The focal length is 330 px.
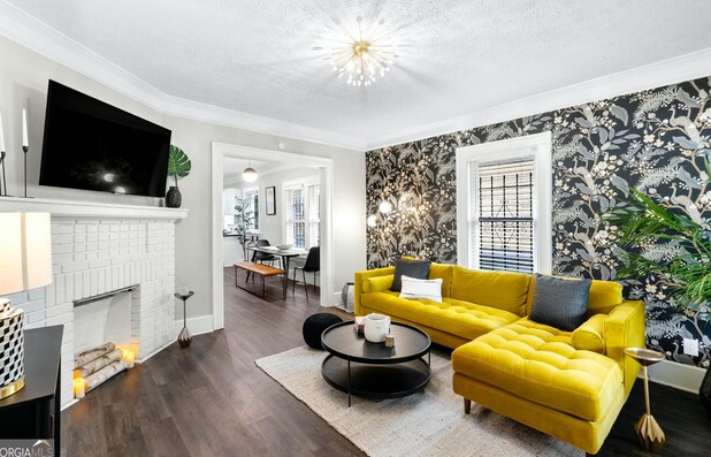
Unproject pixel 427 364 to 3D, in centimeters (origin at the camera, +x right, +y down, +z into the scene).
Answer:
(62, 118, 288)

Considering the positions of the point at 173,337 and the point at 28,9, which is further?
the point at 173,337

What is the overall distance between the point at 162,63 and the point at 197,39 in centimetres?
62

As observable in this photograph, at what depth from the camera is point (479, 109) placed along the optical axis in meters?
3.96

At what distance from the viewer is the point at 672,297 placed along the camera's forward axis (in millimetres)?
2788

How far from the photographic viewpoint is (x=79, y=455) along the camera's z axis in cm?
190

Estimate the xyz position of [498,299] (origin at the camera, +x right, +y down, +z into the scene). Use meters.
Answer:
(1.50, 0.74, 3.47)

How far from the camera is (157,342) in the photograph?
3357mm

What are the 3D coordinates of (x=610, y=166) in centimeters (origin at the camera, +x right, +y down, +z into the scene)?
(239, -58, 311)

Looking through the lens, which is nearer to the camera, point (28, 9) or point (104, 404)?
point (28, 9)

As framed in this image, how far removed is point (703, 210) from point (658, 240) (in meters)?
0.36

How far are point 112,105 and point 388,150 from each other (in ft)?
11.7

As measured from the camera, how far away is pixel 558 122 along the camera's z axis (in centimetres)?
343

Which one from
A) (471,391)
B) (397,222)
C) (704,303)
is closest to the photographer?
(471,391)

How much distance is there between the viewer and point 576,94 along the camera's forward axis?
3265mm

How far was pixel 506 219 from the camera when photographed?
155 inches

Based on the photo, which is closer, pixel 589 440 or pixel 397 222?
pixel 589 440

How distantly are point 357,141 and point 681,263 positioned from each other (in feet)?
13.5

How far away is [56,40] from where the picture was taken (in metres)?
2.34

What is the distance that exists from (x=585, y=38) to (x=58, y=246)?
414 cm

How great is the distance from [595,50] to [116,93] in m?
4.07

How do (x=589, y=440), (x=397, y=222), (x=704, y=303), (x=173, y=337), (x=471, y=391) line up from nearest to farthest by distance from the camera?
(x=589, y=440) < (x=471, y=391) < (x=704, y=303) < (x=173, y=337) < (x=397, y=222)

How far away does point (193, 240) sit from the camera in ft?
12.5
